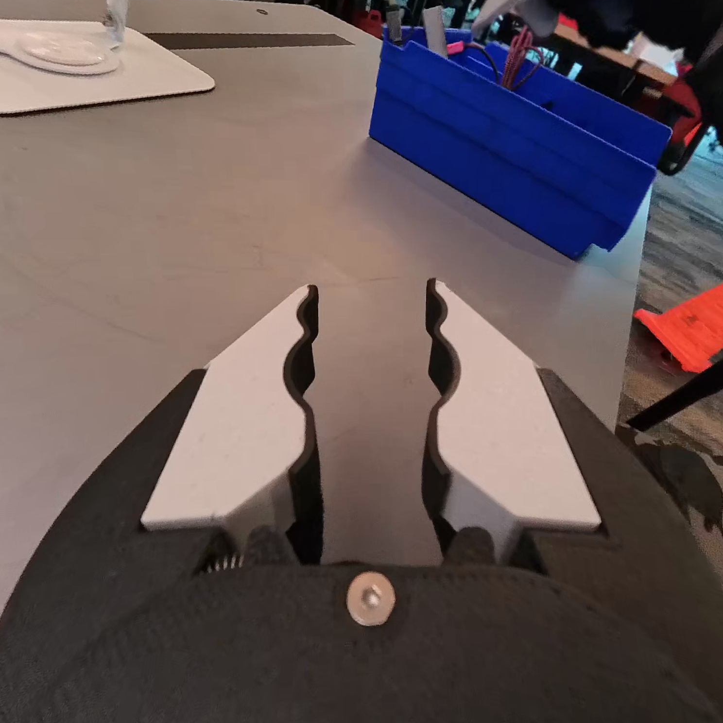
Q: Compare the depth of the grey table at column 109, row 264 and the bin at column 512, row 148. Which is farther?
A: the bin
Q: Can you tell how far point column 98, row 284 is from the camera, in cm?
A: 21.5 centimeters
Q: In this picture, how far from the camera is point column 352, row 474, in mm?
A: 190 millimeters
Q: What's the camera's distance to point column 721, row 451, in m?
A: 1.343 meters
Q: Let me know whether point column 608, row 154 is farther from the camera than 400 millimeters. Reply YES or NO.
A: NO
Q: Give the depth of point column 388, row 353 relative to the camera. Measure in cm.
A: 24.1 centimeters
